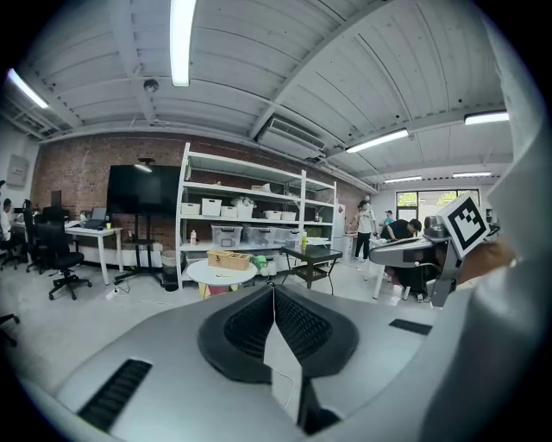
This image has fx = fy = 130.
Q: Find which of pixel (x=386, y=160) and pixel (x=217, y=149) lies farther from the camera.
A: Pixel (x=386, y=160).
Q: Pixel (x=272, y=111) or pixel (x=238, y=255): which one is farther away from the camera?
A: Pixel (x=272, y=111).
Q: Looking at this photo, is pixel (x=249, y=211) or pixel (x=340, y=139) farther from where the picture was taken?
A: Pixel (x=340, y=139).
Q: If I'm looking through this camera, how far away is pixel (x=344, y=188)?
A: 4.16 m.
